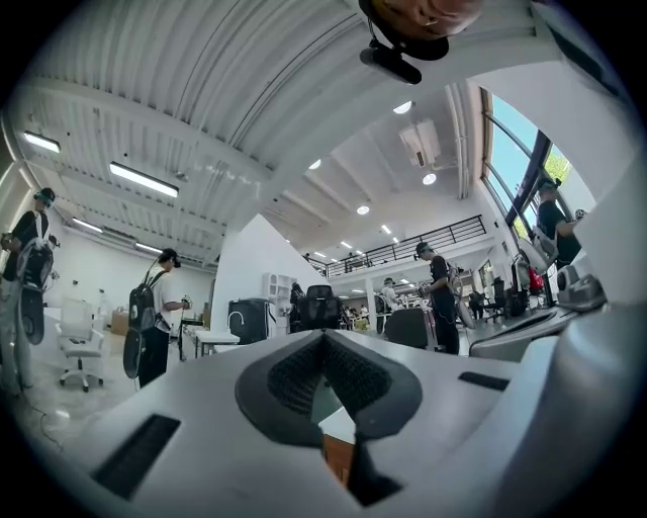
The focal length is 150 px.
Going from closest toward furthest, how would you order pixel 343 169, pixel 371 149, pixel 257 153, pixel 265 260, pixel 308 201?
pixel 257 153 < pixel 265 260 < pixel 371 149 < pixel 343 169 < pixel 308 201

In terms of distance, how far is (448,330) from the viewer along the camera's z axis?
129.6 cm

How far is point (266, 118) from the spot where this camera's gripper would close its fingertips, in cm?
190.5

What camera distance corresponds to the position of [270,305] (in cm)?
247.3

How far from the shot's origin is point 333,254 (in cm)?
914.0

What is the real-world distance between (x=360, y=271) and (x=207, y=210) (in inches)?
249.48

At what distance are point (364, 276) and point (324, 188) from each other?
439.1 centimetres

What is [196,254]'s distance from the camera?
3721 mm

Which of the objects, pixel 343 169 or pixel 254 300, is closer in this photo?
pixel 254 300

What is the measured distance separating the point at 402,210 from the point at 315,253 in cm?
548.4

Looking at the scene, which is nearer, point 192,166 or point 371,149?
point 192,166

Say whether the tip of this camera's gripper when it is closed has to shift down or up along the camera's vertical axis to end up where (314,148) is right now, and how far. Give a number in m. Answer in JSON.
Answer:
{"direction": "up", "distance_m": 1.162}

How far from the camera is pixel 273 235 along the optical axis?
4.51m

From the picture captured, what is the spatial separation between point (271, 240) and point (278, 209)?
3616mm

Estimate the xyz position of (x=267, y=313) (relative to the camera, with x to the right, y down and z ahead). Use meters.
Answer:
(-0.891, 0.944, 2.346)

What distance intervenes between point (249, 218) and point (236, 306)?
1.47 m

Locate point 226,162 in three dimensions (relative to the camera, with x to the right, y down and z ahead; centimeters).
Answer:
(-111.8, -110.9, 146.5)

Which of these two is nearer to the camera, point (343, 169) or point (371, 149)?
point (371, 149)

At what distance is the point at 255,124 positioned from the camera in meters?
1.24

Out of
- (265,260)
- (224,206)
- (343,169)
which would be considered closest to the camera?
(224,206)

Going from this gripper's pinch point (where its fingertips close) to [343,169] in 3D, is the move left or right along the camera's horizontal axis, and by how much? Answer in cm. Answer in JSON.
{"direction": "right", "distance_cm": 85.1}

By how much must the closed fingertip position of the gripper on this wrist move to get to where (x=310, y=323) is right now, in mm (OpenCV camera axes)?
(-130, 718, 1545)

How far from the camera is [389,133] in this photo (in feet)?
12.72

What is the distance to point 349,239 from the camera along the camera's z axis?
796.0 centimetres

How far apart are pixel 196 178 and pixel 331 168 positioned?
16.109 ft

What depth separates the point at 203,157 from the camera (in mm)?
1449

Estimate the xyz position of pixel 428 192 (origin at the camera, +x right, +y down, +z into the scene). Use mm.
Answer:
(4761, -2828, 5709)
